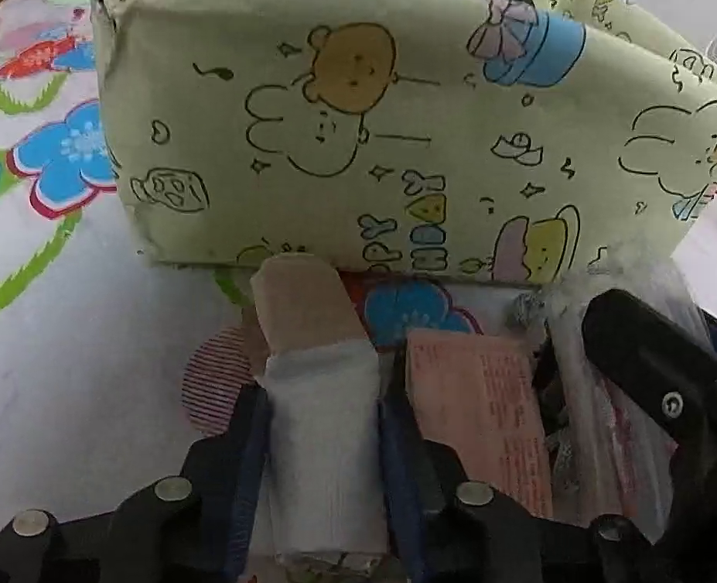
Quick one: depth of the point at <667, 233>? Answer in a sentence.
The point at <667, 233> lies at roughly 14.5 cm from the camera.
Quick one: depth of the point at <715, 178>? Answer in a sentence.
The point at <715, 178> lies at roughly 12.3 cm from the camera.
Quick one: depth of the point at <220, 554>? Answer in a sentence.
The point at <220, 554> lies at roughly 6.5 cm from the camera.
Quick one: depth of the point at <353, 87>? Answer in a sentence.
The point at <353, 87> lies at roughly 10.0 cm from the camera.
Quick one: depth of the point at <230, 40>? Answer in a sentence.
The point at <230, 40> lies at roughly 8.6 cm from the camera.
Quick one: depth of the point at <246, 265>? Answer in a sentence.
The point at <246, 265> lies at roughly 15.0 cm from the camera.
